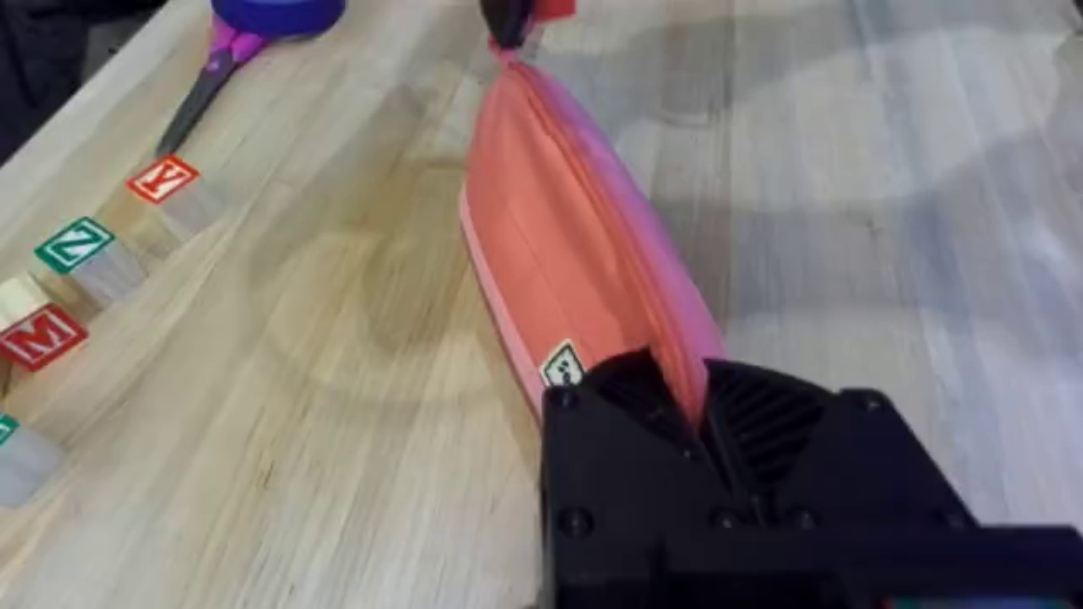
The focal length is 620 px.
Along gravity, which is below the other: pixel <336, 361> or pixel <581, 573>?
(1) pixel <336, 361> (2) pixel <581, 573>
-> 1
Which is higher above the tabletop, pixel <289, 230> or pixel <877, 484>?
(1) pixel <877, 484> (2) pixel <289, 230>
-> 1
